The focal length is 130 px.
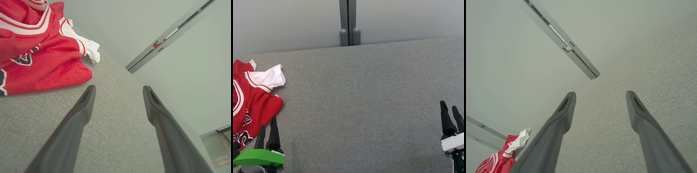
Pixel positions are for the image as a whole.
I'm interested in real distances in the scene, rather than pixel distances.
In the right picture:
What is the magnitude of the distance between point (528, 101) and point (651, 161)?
98.9cm

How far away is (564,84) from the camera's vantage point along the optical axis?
33.52 inches

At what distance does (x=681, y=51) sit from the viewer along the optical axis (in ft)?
0.828

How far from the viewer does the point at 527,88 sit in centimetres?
89.1

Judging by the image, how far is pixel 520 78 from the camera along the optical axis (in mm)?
849

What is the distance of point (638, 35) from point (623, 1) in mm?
187

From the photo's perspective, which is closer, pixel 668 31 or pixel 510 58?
pixel 668 31

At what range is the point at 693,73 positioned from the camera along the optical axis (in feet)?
0.656

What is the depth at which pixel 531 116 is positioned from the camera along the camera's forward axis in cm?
104.5

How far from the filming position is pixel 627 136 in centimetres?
21.2

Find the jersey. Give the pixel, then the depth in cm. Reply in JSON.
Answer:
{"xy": [502, 159], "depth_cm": 46.4}

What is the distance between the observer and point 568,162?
273 mm

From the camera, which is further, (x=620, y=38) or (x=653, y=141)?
(x=620, y=38)

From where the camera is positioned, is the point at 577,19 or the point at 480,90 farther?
the point at 480,90

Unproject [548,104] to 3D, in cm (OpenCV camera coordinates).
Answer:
(-24.1, 13.1, 95.6)

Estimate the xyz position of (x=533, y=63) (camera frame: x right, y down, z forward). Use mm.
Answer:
(-285, -136, 785)

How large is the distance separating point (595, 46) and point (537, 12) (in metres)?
0.334

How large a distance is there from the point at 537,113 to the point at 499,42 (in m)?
0.549
